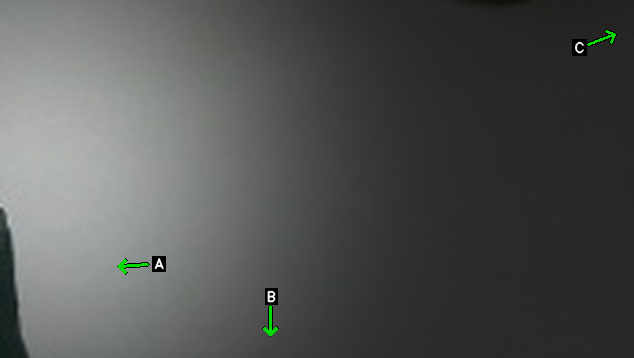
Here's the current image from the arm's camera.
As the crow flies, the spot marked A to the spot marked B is 46 millimeters.
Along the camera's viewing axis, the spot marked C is 305 millimeters out.
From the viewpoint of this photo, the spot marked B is 182 millimeters away.
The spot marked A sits 199 millimeters from the camera.
